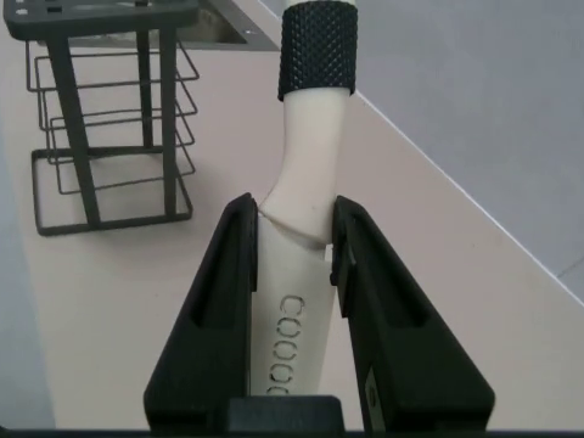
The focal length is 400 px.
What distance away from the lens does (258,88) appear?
22.79 inches

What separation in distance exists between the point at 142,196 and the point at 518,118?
1.443 ft

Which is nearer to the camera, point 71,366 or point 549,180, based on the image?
point 71,366

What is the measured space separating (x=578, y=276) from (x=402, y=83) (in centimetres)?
35.1

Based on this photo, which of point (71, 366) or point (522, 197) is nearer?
point (71, 366)

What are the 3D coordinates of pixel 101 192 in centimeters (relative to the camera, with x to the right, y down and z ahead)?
(-18.9, -2.6, 38.2)

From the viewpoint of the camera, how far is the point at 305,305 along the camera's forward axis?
4.74 inches

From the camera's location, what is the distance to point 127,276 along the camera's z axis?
336 mm

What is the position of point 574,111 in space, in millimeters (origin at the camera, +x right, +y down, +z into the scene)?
(297, -114, 434)

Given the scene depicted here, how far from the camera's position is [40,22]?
225mm

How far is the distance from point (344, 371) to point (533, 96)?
1.236 ft

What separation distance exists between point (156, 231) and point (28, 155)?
16.6 centimetres

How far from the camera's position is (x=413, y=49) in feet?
1.963

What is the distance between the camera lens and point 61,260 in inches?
12.99

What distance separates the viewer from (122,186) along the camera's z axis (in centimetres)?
39.3

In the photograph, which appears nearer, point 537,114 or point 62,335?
point 62,335

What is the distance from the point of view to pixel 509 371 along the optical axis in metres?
0.374

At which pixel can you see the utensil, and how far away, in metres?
(308, 183), 0.113 metres
